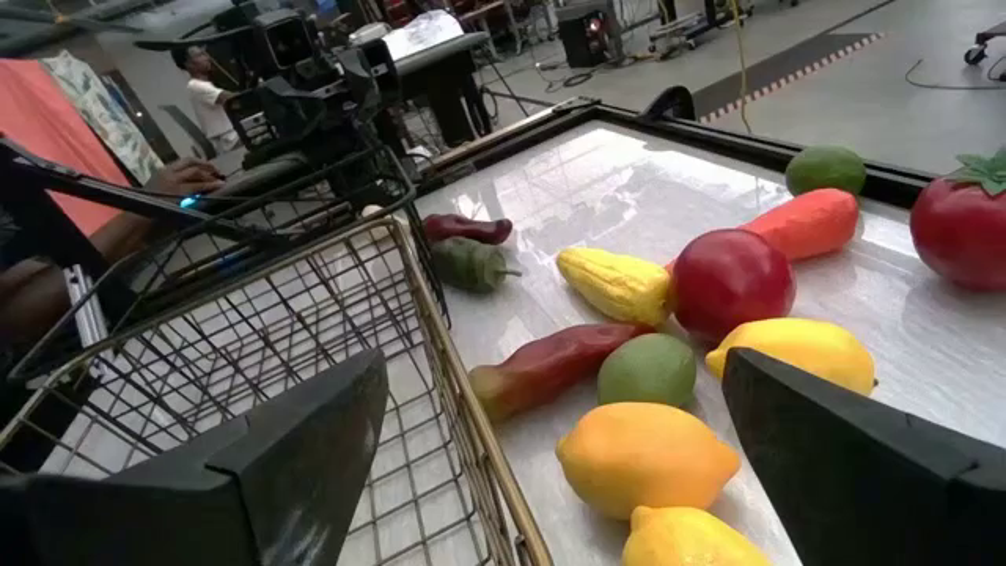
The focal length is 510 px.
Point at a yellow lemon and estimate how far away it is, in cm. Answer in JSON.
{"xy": [811, 345], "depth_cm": 24.1}
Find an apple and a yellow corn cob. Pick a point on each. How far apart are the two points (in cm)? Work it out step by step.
Apple: pixel (734, 283), depth ≈ 28.8 cm
Yellow corn cob: pixel (620, 282), depth ≈ 34.2 cm
Difference in the image plane ≈ 5.3 cm
Depth difference = 34.2 - 28.8 = 5.4 cm
Total distance = √(difference in the image plane² + depth difference²) = √(5.3² + 5.4²) = 7.6 cm
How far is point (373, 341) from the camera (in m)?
0.438
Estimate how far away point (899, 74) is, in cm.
268.7
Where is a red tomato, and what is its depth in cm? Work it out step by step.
Position in the image: (959, 217)
Edge pixels: (958, 183), (958, 283)
Apparent size = 283 - 183 = 100 px
Real size ≈ 5.5 cm
Distance from the camera = focal length · real size / apparent size = 510 · 5.5 / 100 = 28.1 cm
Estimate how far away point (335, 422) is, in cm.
8.1
